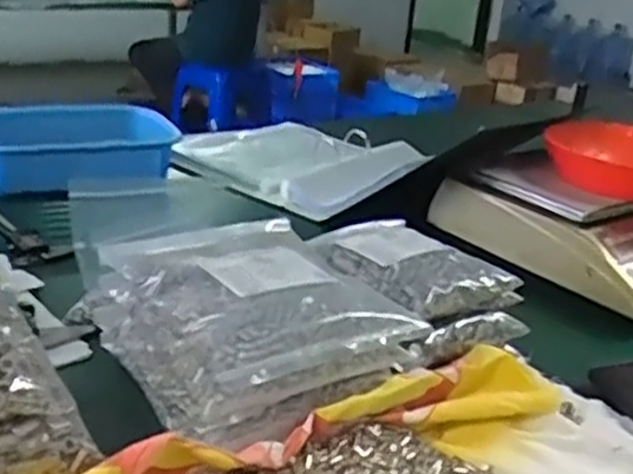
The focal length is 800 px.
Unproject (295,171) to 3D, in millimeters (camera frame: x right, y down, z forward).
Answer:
(-31, -99, 1202)

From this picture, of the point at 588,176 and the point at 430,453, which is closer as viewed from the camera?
the point at 430,453

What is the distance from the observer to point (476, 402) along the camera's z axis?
25.85 inches

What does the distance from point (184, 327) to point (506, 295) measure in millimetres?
309

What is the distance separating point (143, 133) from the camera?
1.210m

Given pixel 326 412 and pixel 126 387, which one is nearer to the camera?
pixel 326 412

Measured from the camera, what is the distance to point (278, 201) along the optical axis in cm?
115.3

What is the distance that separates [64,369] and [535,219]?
0.543 m

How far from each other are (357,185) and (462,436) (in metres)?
0.532

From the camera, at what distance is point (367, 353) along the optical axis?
62.3 centimetres

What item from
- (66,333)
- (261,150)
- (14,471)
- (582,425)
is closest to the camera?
(14,471)

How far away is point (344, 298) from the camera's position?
647 millimetres

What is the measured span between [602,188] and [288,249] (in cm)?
47.0

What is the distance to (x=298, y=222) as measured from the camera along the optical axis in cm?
111.6

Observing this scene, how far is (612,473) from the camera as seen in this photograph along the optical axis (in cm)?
62.2

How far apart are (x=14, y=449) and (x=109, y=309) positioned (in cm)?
25.4

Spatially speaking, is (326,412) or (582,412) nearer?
(326,412)

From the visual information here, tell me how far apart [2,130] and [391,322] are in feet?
2.634

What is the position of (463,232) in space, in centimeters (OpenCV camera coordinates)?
(18.7, -0.5, 101.5)

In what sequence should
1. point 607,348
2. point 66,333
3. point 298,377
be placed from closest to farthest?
1. point 298,377
2. point 66,333
3. point 607,348

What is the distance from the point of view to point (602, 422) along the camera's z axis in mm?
683

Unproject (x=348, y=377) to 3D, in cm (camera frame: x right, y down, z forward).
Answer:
(2.6, 11.1, 62.9)

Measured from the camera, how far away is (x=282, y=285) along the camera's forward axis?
2.041 feet
